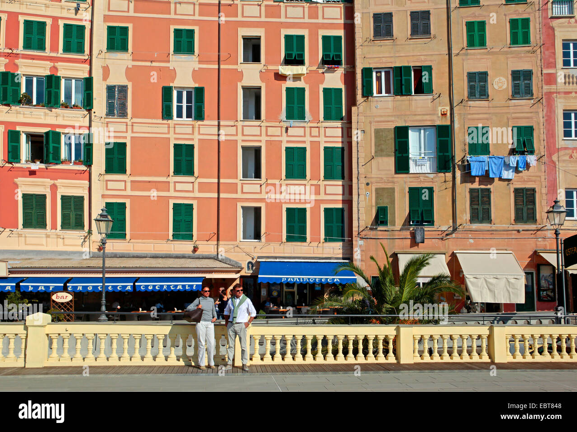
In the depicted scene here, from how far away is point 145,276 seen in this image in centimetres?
2863

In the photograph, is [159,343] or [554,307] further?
[554,307]

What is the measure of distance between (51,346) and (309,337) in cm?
600

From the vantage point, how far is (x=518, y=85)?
31.6 metres

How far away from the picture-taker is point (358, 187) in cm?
3172

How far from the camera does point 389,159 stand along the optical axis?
104ft

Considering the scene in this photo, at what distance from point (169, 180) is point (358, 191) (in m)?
9.89

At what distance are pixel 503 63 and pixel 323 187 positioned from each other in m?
11.5

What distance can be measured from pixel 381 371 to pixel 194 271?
55.4 feet

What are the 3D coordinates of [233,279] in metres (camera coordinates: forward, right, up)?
(30.91, -2.81, -3.29)

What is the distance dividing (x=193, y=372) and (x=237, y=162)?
19714 mm

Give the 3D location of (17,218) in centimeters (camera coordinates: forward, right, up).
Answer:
(2954, -1326, -14)

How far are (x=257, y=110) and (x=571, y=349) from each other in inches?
863

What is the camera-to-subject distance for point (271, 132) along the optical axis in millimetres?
32221

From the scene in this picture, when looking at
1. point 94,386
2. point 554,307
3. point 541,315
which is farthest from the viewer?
point 554,307

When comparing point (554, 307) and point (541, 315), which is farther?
point (554, 307)

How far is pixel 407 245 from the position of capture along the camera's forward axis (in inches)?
1241

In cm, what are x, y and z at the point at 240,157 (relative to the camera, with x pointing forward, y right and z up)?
(3193, -257, 313)

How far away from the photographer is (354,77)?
1290 inches

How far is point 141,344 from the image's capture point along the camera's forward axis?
14588mm

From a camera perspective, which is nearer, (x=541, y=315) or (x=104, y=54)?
(x=541, y=315)

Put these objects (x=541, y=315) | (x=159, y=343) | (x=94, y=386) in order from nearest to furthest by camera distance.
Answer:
(x=94, y=386)
(x=159, y=343)
(x=541, y=315)

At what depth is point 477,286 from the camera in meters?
29.7
